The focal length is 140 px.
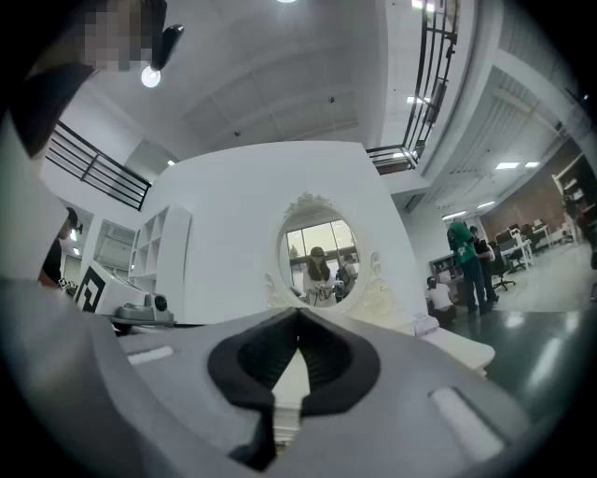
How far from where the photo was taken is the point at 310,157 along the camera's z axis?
103.7 centimetres

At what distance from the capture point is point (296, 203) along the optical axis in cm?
86.4

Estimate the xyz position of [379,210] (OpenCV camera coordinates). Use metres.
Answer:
(0.475, -0.173, 0.761)

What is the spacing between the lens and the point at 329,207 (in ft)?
2.645

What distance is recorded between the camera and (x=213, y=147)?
400.6 centimetres

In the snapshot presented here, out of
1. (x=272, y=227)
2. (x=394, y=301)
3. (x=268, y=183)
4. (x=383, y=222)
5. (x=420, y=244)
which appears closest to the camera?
(x=394, y=301)

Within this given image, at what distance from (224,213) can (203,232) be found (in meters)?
0.265

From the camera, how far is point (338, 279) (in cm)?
72.3

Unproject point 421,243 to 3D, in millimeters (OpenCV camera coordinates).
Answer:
(3236, 93, 3050)

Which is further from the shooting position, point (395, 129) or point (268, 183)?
point (395, 129)

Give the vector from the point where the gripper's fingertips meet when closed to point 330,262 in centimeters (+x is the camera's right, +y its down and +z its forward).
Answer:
(18.3, 7.6, 66.2)

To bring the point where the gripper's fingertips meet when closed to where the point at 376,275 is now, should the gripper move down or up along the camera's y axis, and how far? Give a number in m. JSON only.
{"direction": "down", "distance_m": 0.125}

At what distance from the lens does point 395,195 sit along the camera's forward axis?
95.11 inches

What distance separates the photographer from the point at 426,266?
2864mm

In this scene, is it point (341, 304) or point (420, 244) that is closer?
point (341, 304)

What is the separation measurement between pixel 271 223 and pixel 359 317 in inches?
29.61

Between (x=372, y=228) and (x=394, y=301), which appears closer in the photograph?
(x=394, y=301)

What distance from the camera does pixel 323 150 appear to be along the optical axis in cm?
103.0

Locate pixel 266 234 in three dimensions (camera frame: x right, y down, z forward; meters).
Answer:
(-0.215, -0.032, 0.908)

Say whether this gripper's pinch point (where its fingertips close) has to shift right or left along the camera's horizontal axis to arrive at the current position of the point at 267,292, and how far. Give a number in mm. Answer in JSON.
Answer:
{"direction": "left", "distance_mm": 174}

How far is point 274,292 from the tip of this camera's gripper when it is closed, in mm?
697

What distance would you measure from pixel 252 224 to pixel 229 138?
486.8 centimetres

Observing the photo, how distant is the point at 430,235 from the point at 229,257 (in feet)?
15.028

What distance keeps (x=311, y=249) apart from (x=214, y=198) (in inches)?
42.26

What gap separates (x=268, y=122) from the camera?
3.725m

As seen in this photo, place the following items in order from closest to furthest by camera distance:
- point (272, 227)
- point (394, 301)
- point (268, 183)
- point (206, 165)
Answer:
point (394, 301)
point (272, 227)
point (268, 183)
point (206, 165)

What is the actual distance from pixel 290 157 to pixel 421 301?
4.428ft
